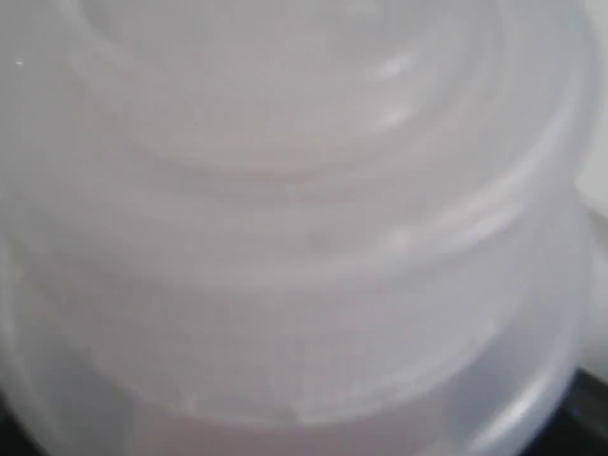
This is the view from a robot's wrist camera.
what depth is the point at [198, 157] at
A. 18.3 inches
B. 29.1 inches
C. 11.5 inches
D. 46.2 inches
C
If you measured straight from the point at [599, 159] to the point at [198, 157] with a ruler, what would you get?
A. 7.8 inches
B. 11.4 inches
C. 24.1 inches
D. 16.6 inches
A
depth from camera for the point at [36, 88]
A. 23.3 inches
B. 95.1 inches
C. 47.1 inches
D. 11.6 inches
D
